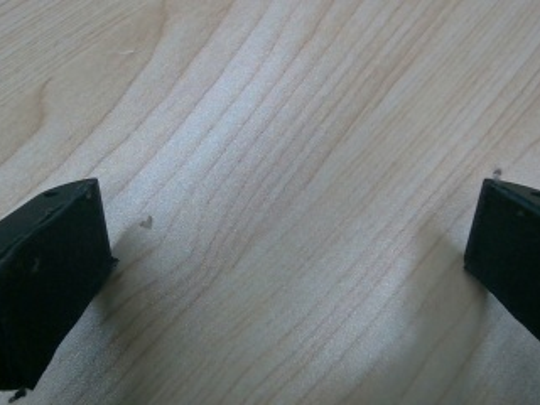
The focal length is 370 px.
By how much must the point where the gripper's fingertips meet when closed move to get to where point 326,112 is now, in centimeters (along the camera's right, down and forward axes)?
(1.1, -3.5, 0.5)

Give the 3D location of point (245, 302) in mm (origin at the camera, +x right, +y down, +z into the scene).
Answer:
(-7, 27, 97)

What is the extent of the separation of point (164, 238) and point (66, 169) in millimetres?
38

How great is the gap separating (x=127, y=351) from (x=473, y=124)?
0.123 m

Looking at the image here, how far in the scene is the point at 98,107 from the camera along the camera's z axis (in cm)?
11.5

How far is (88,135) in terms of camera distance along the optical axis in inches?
4.40

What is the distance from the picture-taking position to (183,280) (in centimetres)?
9.8

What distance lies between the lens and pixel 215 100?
0.385 feet

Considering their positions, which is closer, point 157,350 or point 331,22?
point 157,350

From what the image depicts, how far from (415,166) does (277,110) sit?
4.6 cm

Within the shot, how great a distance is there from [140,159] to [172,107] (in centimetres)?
2.0

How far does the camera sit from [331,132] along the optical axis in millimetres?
115

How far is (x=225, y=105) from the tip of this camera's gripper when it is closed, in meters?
0.044

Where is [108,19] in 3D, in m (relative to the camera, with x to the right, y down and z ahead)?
(-0.058, -0.065, 0.128)

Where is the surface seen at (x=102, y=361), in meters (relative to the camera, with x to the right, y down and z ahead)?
(-0.043, 0.041, 0.091)

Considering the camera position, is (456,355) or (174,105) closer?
(456,355)

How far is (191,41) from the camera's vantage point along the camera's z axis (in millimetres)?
125

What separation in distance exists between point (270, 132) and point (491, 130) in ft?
0.231

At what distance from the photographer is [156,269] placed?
0.325 feet

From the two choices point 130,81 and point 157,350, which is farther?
point 130,81

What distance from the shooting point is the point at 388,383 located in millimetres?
92

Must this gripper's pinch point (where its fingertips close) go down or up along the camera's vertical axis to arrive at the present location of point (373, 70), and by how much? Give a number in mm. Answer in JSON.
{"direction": "up", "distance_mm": 51}

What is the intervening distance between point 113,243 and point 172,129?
0.039 metres

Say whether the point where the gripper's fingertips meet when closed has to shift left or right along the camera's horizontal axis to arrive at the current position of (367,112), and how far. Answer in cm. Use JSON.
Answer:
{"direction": "right", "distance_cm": 2.4}

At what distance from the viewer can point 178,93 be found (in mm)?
118
